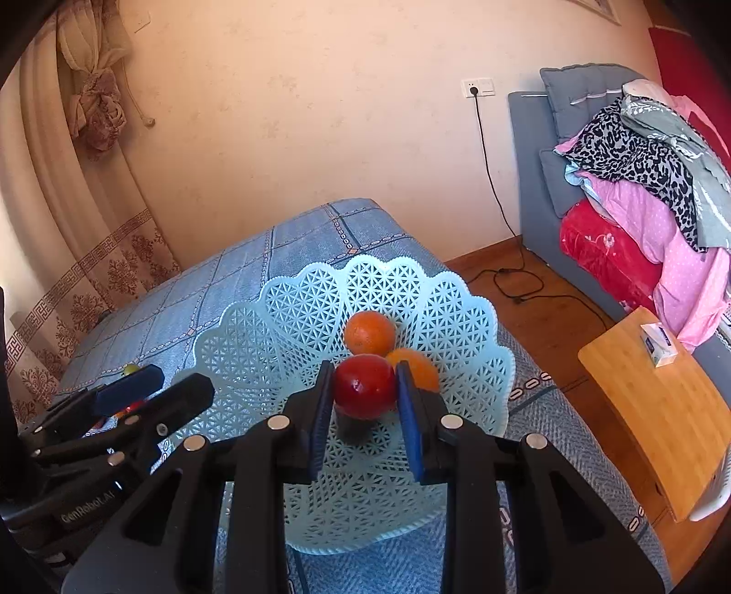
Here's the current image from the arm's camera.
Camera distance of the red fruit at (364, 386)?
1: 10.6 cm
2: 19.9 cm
1
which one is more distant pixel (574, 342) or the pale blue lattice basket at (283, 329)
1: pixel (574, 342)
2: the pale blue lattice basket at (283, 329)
1
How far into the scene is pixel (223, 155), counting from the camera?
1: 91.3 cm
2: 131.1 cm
1
